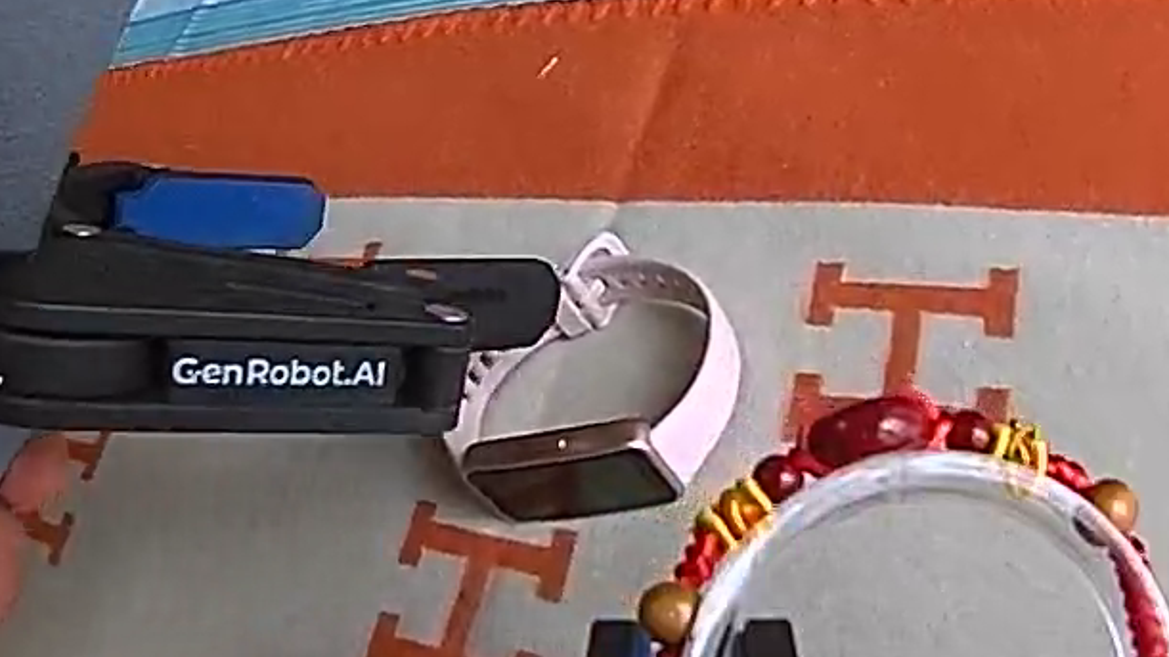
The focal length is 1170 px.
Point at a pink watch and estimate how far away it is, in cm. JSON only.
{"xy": [590, 468], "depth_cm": 23.0}
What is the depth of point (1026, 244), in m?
0.238
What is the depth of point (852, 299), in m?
0.248
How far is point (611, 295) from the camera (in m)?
0.272
